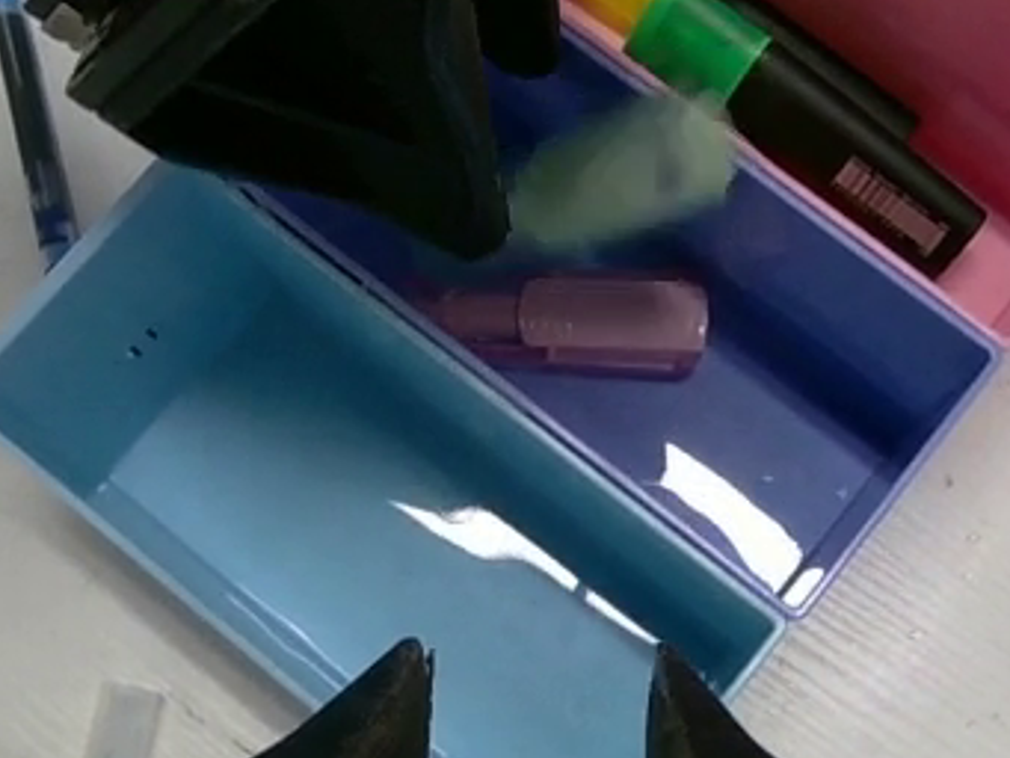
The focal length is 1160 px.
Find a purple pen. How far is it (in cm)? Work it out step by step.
Pixel: (579, 324)
Edge pixels: (564, 276), (564, 368)
Apparent span = 368 − 276 = 92 px
Actual span ≈ 2.4 cm
Distance = focal length × actual span ÷ apparent span = 1160 × 2.4 ÷ 92 = 30.3 cm
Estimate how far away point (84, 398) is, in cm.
27.6
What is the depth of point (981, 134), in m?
0.304
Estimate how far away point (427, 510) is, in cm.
30.7
